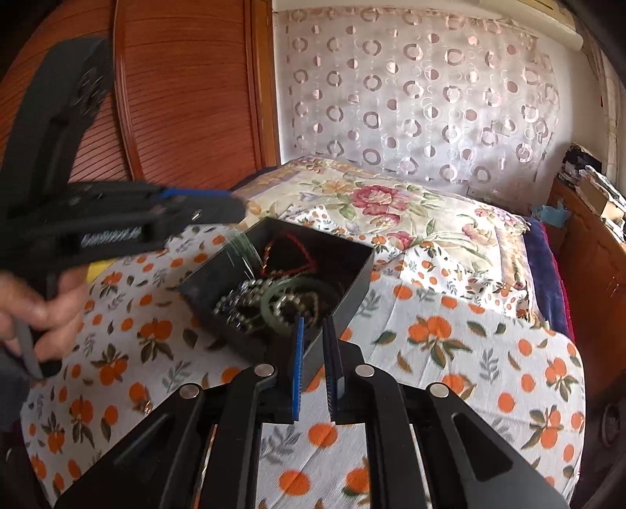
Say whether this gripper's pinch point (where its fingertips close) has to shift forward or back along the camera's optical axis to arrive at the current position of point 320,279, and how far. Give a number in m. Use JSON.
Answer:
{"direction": "forward", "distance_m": 0.103}

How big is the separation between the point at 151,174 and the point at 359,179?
38.27 inches

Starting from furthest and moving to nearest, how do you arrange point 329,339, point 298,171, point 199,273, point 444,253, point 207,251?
point 298,171 → point 444,253 → point 207,251 → point 199,273 → point 329,339

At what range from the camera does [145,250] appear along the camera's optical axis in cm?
7.9

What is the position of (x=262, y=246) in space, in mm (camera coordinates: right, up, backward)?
(-55, 20, -265)

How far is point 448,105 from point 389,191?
1.05 meters

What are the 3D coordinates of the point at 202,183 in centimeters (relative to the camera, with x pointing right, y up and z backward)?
(-48.7, 35.9, -96.0)

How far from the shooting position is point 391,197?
3.317 ft

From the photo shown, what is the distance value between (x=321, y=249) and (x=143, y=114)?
86.7 cm

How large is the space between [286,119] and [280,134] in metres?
0.18

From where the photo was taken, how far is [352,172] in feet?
4.03

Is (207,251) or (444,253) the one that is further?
(444,253)

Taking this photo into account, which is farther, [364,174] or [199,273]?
[364,174]

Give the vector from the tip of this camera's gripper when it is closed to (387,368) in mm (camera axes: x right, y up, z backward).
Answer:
(61, -49, -48)

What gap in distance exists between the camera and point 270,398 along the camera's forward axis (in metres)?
0.07

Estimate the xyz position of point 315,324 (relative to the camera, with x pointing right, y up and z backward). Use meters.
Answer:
(0.003, -0.047, -0.183)

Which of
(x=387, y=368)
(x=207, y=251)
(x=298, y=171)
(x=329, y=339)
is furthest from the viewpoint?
(x=298, y=171)

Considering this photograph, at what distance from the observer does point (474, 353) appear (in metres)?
0.17

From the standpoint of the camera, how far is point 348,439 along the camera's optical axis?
0.14m

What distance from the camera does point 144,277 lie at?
27.7cm

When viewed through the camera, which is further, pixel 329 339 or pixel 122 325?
pixel 122 325

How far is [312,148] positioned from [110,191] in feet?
7.13

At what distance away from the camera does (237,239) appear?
230 millimetres

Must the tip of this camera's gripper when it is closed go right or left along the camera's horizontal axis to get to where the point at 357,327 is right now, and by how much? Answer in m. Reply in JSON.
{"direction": "right", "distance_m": 0.041}

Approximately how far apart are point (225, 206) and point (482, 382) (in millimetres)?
243

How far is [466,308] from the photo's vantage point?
0.21 m

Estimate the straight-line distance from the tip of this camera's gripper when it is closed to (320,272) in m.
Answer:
0.12
